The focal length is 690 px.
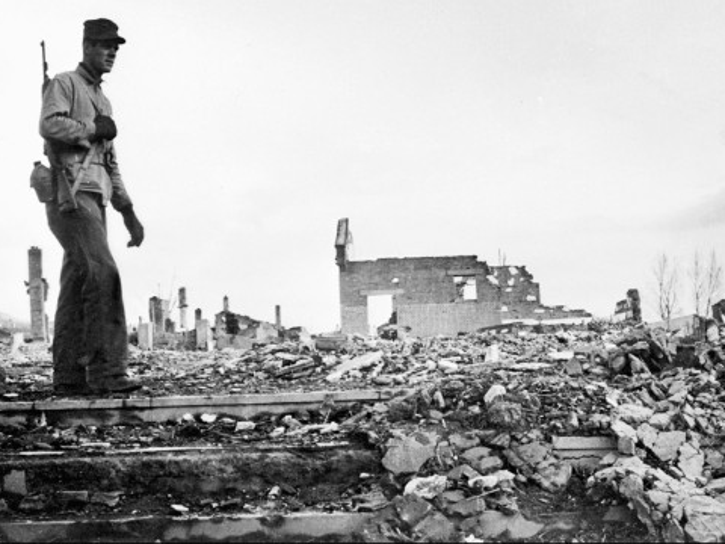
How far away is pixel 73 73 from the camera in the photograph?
16.2 ft

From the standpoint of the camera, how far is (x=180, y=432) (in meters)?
4.15

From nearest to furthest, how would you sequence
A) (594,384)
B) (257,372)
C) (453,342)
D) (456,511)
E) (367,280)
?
(456,511)
(594,384)
(257,372)
(453,342)
(367,280)

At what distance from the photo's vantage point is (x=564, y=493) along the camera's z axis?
137 inches

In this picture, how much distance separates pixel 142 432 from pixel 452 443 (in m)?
1.82

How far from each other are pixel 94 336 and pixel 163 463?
1503 mm

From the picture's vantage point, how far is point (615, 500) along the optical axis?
332 cm

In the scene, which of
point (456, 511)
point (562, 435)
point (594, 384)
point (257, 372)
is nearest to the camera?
point (456, 511)

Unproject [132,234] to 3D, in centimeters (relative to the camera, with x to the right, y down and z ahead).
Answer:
(-177, -28, 544)

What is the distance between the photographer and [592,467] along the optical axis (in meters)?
3.65

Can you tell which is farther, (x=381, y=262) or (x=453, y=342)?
(x=381, y=262)

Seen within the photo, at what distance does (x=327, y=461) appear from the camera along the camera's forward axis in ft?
11.8

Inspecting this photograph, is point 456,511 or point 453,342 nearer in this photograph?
point 456,511

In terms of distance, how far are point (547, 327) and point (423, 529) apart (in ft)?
77.3

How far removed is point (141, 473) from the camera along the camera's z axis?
11.6 feet

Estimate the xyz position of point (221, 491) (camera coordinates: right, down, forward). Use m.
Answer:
(-0.70, 1.10, 3.51)

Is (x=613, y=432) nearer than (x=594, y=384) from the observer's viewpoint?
Yes

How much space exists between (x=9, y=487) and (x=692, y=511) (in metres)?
3.32

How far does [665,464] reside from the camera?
3732mm

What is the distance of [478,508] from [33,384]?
12.9 feet

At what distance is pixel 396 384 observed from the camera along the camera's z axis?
18.5 ft

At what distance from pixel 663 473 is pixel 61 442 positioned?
329cm

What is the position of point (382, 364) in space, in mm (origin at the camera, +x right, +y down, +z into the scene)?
(204, 915, 6804)
